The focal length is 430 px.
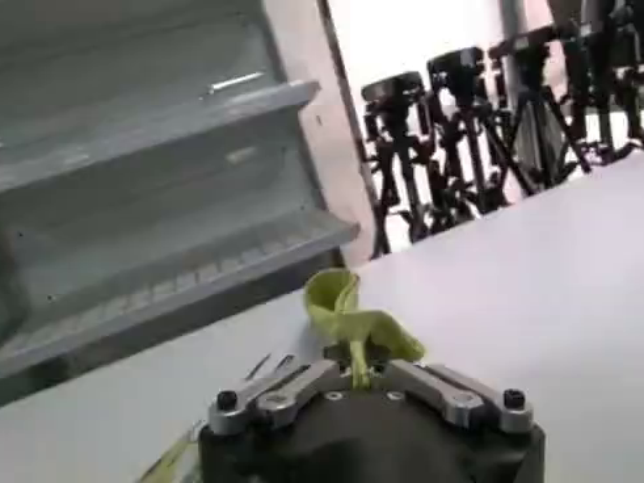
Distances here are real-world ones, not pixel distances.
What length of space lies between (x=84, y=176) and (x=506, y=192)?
4.604ft

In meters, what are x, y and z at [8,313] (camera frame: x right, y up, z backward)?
(-0.823, -0.188, -1.142)

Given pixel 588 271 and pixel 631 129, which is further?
pixel 631 129

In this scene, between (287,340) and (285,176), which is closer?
(287,340)

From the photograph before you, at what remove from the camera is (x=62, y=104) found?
47.65 inches

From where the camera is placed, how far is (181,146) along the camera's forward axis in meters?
1.290

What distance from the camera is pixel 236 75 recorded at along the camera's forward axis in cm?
133.5

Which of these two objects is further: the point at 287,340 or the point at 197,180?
the point at 197,180

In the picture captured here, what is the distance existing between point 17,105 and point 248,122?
617 mm

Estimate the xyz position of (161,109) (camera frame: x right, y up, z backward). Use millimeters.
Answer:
(-471, 388, -1285)

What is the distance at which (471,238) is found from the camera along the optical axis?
62.0 cm

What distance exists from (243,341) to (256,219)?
89.8 centimetres

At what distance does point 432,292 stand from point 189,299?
0.689 metres

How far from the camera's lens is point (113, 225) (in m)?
1.267

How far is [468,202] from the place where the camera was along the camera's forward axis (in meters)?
1.352

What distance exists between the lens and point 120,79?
1244mm

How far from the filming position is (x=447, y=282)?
1.668 ft
